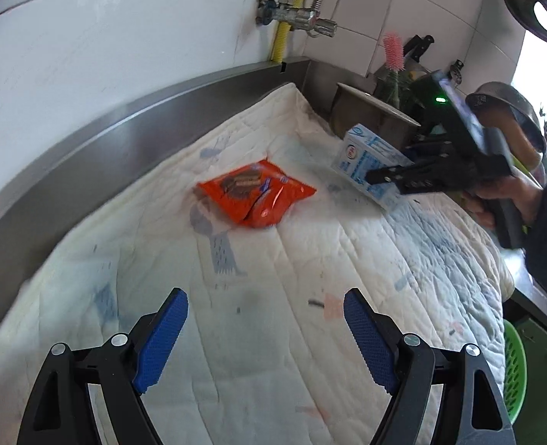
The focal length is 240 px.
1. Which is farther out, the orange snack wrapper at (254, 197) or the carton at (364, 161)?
carton
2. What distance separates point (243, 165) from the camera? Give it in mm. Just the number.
296
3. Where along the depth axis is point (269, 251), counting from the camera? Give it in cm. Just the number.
21.9
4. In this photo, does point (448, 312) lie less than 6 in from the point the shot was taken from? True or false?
False.
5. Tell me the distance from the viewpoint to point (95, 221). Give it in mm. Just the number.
133
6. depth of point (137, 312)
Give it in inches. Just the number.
6.0
